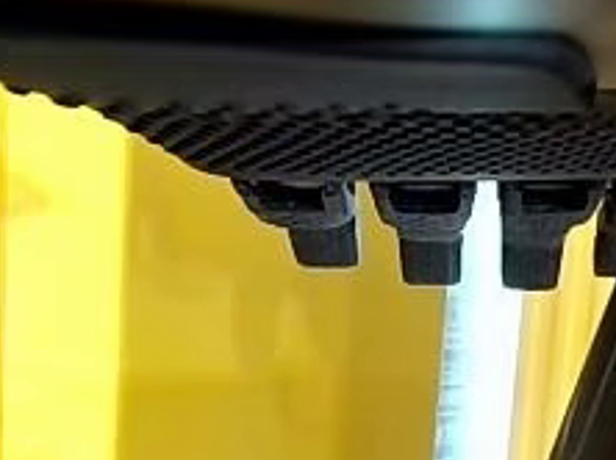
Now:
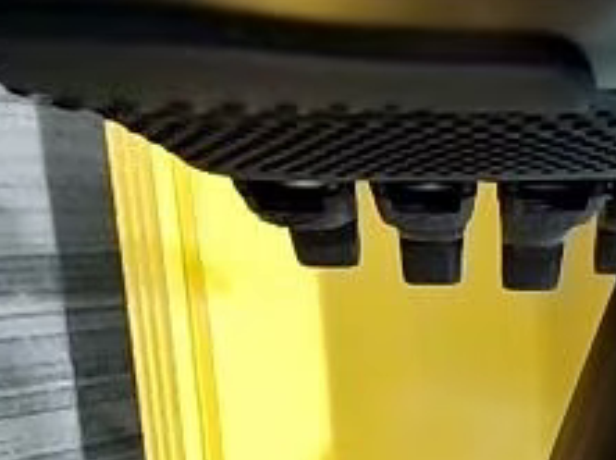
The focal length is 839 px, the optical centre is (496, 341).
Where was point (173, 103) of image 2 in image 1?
on the gripper
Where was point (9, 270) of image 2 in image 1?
out of view
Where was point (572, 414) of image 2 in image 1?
on the gripper
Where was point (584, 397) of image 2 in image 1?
on the gripper
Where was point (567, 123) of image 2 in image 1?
on the gripper
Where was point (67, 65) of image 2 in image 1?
on the gripper
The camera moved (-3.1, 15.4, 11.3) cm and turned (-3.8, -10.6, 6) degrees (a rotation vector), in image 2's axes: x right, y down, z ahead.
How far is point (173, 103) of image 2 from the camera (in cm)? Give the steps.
In image 1: it moves with the camera, so can't triangulate
Depth by eye ~ 7.0 cm
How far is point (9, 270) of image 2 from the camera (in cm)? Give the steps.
In image 1: out of view, so can't triangulate
Depth by eye ~ 56.8 cm
